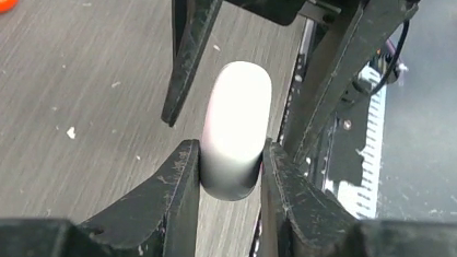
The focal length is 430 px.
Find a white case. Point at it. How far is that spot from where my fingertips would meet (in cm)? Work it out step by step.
Where the fingertips would meet: pixel (225, 148), depth ≈ 14.9 cm
White case: pixel (237, 125), depth ≈ 13.0 cm
Forward = object depth - fingertip depth = 13.0 - 14.9 = -1.9 cm
Right of the fingertips ≈ 0.4 cm
Down from the fingertips ≈ -0.9 cm
Total distance = sqrt(forward^2 + right^2 + down^2) = sqrt((-1.9)^2 + 0.4^2 + (-0.9)^2) = 2.1 cm
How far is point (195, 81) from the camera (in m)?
0.45
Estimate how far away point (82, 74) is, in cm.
40.8
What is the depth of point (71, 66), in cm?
40.8
